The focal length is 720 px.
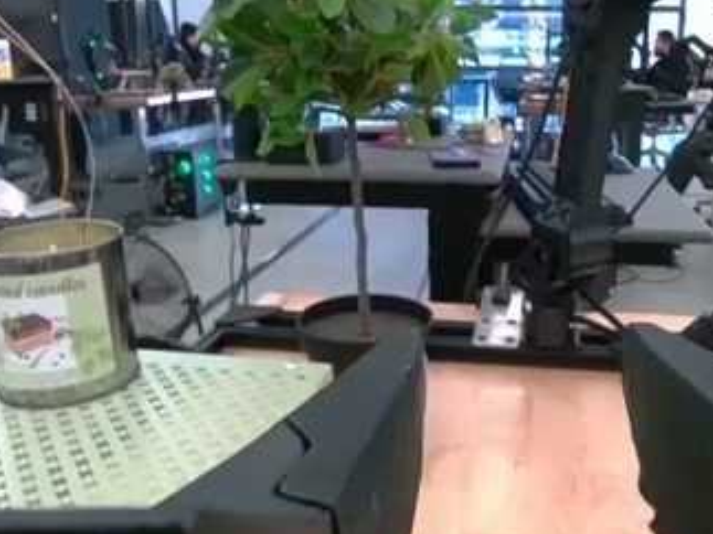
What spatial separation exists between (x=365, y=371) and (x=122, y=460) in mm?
318

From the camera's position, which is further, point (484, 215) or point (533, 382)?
point (484, 215)

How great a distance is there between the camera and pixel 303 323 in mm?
672

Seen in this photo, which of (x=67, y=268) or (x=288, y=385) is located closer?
(x=67, y=268)

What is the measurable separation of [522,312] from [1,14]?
13.382 feet

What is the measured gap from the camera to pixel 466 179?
42.35 inches

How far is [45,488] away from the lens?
0.354 meters

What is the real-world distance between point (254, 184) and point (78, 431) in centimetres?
81.5

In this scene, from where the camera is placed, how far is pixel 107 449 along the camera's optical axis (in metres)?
0.385

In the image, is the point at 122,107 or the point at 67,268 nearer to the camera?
the point at 67,268

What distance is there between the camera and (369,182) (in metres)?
1.130

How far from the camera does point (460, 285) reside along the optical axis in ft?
3.618

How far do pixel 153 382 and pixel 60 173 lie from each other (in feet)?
13.076

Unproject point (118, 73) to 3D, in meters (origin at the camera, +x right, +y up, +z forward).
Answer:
(-1.423, 1.173, 4.476)

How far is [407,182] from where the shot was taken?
1.105 metres

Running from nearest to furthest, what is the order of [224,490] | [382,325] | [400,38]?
1. [224,490]
2. [400,38]
3. [382,325]

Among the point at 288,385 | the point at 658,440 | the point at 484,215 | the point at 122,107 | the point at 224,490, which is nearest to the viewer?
the point at 224,490

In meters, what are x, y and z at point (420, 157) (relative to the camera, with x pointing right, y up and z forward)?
(0.113, 0.188, 1.223)

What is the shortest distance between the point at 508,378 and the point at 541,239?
0.494ft

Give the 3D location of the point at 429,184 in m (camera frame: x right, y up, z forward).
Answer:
(0.115, 0.128, 1.097)

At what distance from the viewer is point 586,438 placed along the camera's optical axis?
0.627m

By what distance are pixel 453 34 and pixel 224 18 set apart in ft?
0.601

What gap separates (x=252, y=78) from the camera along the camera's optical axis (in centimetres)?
56.4
